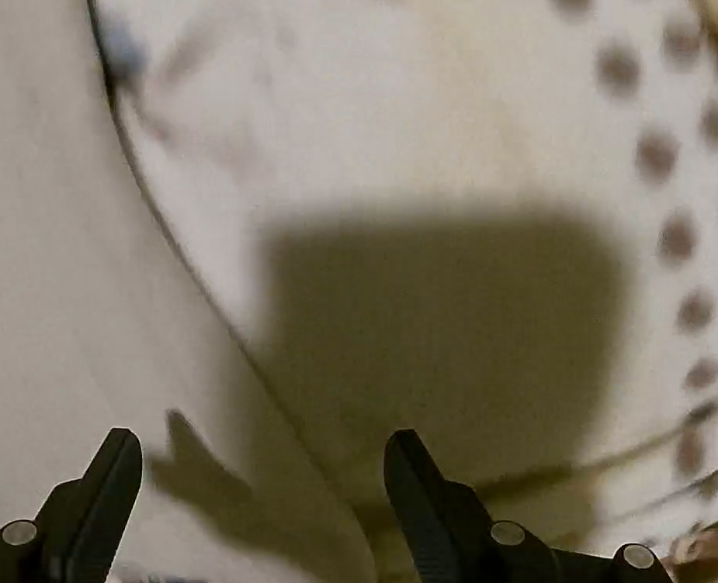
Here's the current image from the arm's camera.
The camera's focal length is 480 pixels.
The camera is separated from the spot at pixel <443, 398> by 11.0 cm.
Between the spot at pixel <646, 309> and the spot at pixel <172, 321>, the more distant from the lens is the spot at pixel <172, 321>.
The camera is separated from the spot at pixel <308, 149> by 10.7 cm.
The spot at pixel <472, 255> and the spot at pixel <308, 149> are 4.4 cm apart.
